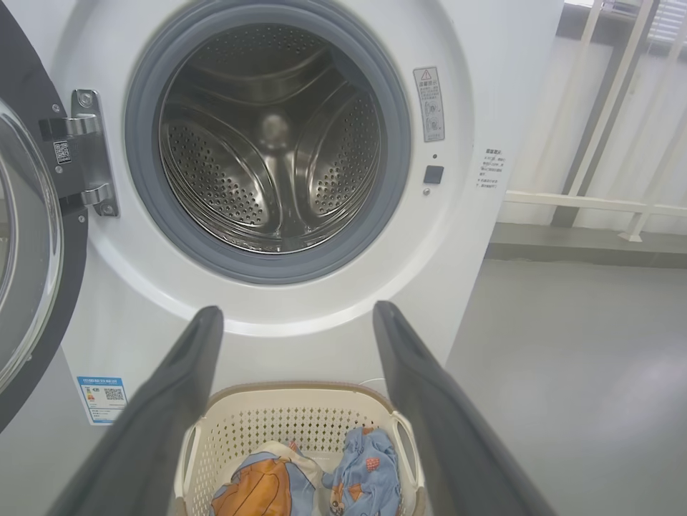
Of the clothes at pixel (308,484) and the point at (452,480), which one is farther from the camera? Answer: Farther: the clothes at pixel (308,484)
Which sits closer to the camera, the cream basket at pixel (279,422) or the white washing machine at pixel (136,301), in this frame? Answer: The white washing machine is closer.
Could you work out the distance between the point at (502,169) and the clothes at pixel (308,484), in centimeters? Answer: It's about 50.8 cm.
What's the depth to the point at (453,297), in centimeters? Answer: Roughly 53.9 cm from the viewpoint.
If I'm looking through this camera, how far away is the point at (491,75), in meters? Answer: The depth is 0.414 m.
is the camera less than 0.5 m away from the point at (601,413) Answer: no
